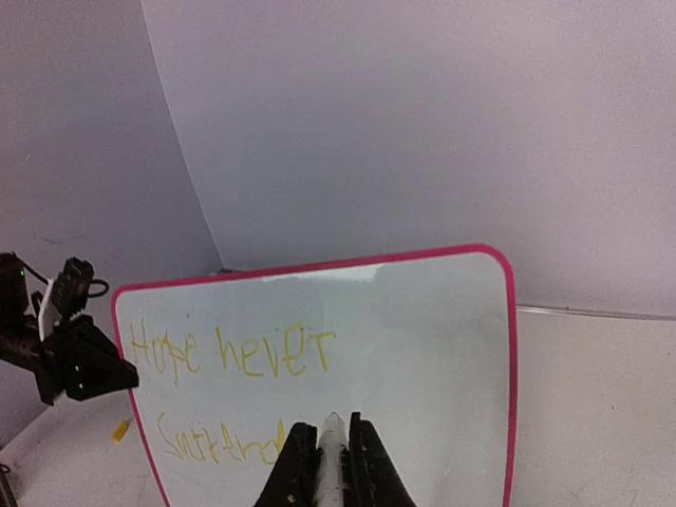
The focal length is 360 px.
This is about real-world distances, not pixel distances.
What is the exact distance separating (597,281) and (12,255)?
817 millimetres

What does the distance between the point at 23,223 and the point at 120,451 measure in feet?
1.534

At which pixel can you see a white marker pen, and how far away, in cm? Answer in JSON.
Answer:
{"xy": [330, 459], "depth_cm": 7.8}

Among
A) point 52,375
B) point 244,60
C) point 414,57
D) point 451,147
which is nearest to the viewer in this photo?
point 52,375

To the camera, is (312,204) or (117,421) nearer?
(117,421)

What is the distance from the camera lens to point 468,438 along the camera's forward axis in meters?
0.244

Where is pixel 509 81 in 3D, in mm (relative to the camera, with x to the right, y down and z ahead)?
(248, -238, 422)

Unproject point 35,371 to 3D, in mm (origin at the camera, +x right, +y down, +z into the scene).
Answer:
(-291, 116, 266)

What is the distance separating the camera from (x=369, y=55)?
50.5 centimetres

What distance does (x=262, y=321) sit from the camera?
280 millimetres

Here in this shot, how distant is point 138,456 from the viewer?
0.438m

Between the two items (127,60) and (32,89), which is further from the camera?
(127,60)

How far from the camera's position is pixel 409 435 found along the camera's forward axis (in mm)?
255

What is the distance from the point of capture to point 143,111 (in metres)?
0.751

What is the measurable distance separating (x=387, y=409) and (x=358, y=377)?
3.4 centimetres

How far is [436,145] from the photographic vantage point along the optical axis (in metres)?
0.530

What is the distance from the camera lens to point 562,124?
41.0cm

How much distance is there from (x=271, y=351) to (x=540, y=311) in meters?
0.475
